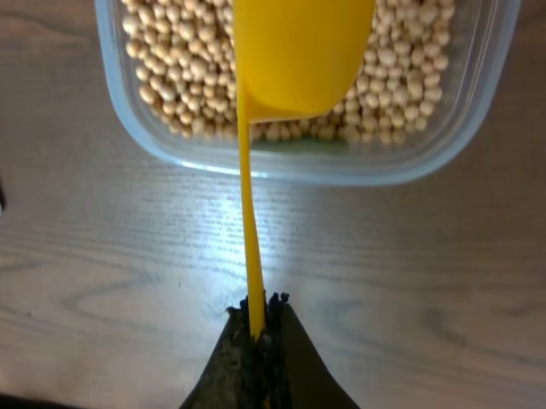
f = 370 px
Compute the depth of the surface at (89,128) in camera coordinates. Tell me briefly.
Depth: 9.8 inches.
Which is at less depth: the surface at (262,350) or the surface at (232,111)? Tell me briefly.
That's the surface at (262,350).
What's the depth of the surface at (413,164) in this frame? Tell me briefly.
It's 6.3 inches away.
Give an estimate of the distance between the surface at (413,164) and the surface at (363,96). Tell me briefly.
Just about 1.7 inches.
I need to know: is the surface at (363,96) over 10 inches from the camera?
No
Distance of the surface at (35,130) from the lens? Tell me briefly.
Close to 10.1 inches.
